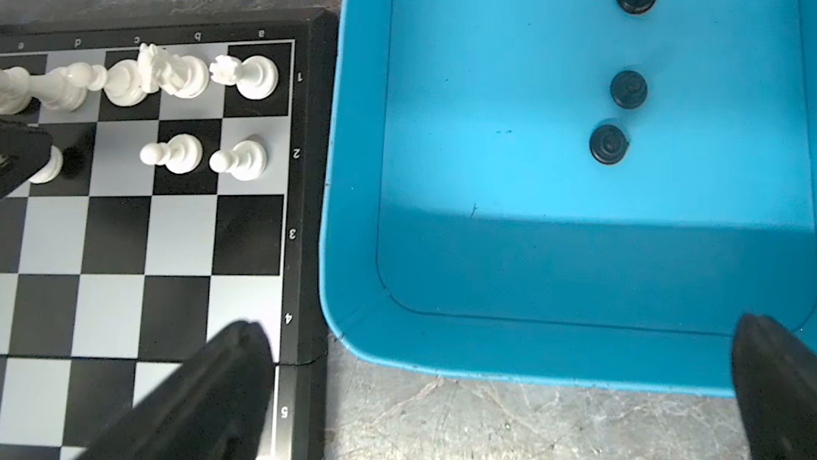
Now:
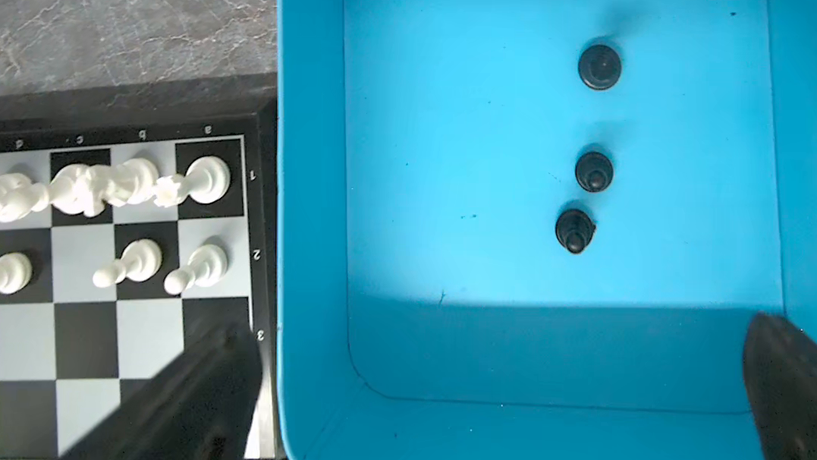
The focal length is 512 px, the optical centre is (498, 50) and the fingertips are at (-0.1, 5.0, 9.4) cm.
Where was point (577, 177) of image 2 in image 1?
[613, 95]
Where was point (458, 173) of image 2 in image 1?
[497, 89]
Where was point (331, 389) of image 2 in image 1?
[363, 289]
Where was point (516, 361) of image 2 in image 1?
[545, 276]
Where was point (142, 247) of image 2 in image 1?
[186, 139]
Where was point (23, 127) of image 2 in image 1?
[83, 28]
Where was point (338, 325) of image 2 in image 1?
[369, 236]
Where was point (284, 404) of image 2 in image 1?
[324, 291]
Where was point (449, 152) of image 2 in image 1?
[489, 70]
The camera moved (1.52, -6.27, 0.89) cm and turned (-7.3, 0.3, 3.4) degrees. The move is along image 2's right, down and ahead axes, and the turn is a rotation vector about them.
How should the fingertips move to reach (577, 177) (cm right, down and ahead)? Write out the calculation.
Same point in image 1: (613, 95)
Lens distortion: small
With the camera's turn undone = (613, 95) rotated by (7.3, -0.3, -3.4) degrees = (610, 23)
Parallax in y = 23 - 177 = -154 px
Pixels from centre = 23 - 50 = -27 px
Depth = (focal length * move down - pixels from centre * move ahead) / parallax = (512 * (-6.27) - (-27) * 0.89) / (-154) = (-3210.24 - (-24.03)) / (-154) = -3186.21 / (-154) = 20.7 cm
Right of the camera ~ 3.2 cm
Down from the camera ~ 4.8 cm
Offset = (right, down, depth) - fingertips = (3.2, 4.8, 20.7) - (-0.1, 5.0, 9.4) = (3.3, -0.2, 11.3) cm
Between the fingers? no
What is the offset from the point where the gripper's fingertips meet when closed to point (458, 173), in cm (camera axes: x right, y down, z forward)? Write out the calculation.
Same point in image 1: (497, 89)
Lens distortion: small
With the camera's turn undone = (497, 89) rotated by (7.3, -0.3, -3.4) degrees = (495, 24)
Parallax in y = 24 - 173 = -149 px
Pixels from centre = 24 - 50 = -26 px
Depth = (focal length * move down - pixels from centre * move ahead) / parallax = (512 * (-6.27) - (-26) * 0.89) / (-149) = (-3210.24 - (-23.14)) / (-149) = -3187.1 / (-149) = 21.4 cm
Right of the camera ~ -1.7 cm
Down from the camera ~ 4.8 cm
Offset = (right, down, depth) - fingertips = (-1.7, 4.8, 21.4) - (-0.1, 5.0, 9.4) = (-1.6, -0.2, 12.0) cm
Between the fingers? no
